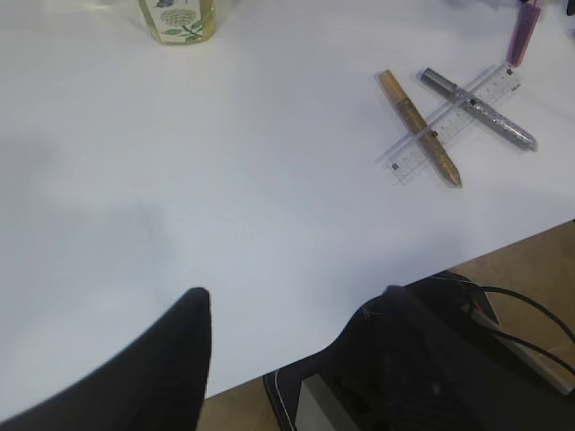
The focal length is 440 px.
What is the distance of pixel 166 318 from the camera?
3.86 inches

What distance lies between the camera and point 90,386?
7.3 cm

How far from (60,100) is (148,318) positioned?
0.674ft

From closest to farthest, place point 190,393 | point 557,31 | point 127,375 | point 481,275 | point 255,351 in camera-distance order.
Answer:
point 127,375, point 190,393, point 255,351, point 557,31, point 481,275

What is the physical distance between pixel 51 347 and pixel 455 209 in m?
0.367

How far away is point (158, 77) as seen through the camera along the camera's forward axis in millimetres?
403

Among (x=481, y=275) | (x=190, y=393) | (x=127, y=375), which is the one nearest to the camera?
(x=127, y=375)

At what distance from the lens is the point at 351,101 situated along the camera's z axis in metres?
0.418

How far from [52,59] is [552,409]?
0.442m

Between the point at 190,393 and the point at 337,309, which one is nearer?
the point at 190,393

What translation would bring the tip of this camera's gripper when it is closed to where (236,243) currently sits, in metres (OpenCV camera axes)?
(-0.047, 0.006, 0.266)

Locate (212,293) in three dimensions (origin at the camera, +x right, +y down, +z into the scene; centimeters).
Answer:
(-6.4, 7.9, 37.8)

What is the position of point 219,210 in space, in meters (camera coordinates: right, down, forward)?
(-0.060, 0.008, 0.389)

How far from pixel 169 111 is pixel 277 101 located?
98mm

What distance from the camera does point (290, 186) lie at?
0.399 m

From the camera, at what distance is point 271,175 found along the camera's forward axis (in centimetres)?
39.9

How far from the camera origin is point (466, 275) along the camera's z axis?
1.218 meters

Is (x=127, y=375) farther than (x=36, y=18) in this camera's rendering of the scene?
No

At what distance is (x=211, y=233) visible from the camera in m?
0.385

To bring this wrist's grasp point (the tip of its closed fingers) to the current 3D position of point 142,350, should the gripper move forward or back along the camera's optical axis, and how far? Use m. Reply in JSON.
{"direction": "back", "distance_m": 0.036}

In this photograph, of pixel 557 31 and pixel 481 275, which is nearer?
pixel 557 31

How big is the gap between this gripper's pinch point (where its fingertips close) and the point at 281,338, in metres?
0.271

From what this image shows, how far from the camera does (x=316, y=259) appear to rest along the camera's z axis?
1.283ft

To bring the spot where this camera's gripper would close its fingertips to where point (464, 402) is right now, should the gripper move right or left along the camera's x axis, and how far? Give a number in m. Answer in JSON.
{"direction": "right", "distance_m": 0.025}

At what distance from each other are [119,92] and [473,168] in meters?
0.334

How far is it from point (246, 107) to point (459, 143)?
0.204 metres

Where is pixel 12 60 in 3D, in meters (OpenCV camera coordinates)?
(-0.243, -0.124, 0.393)
